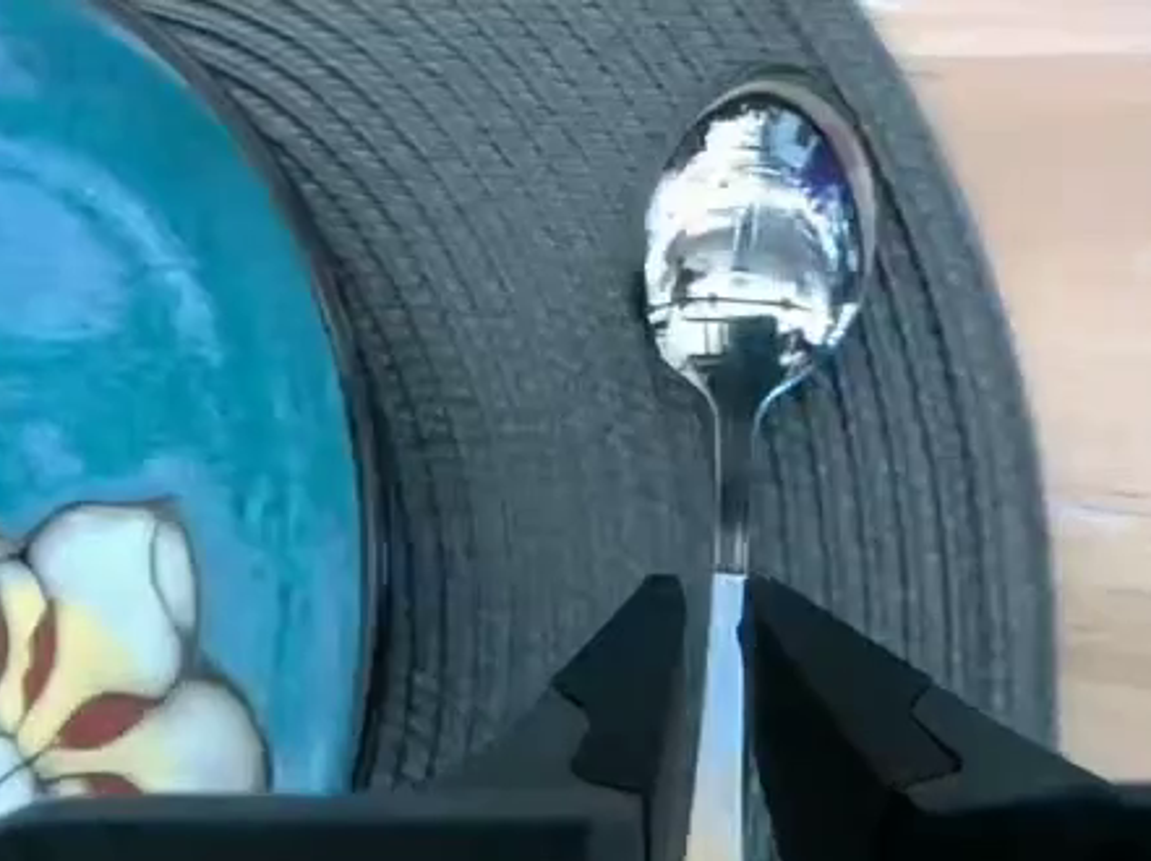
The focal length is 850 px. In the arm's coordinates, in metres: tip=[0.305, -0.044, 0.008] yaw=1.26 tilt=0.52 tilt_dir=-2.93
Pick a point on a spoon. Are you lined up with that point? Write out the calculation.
Spoon: pixel (755, 220)
Going straight down, the gripper lands at: (740, 603)
Offset right in the image ≈ 0.004 m
Offset up in the image ≈ 0.055 m
Image right, in the arm's axes = (cos(yaw), sin(yaw)) = (cos(1.26), sin(1.26)) = (0.306, 0.952)
Image up, in the arm's axes = (-sin(yaw), cos(yaw)) = (-0.952, 0.306)
Move = offset right × image right + offset up × image up = 0.004 × (0.306, 0.952) + 0.055 × (-0.952, 0.306) = (-0.051, 0.021) m
Goal = tip + move = (0.305, -0.044) + (-0.051, 0.021) = (0.254, -0.023) m
Distance to move = √((-0.051)² + 0.021²) = 0.055 m
Lined up (within 0.02 m)? 0.055 ≥ 0.02, so no
